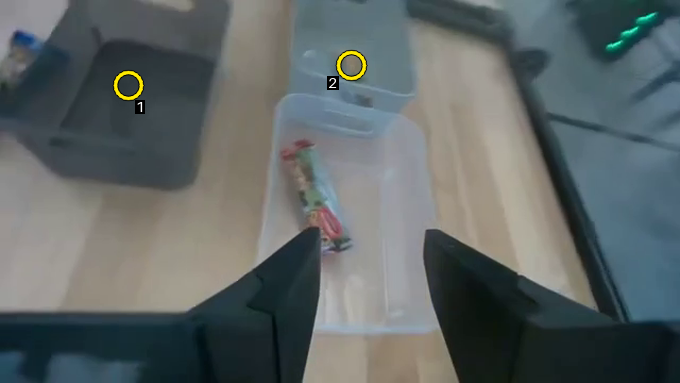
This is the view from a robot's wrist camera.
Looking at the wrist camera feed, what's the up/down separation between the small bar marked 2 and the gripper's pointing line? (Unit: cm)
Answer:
For the arm to point straight at the small bar marked 2, its up/down shift in the gripper's own frame is 5.3 cm up.
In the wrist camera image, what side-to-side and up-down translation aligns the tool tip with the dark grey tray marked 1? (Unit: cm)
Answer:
Getting the TCP in line with the dark grey tray marked 1 takes 22.4 cm left and 3.5 cm up.
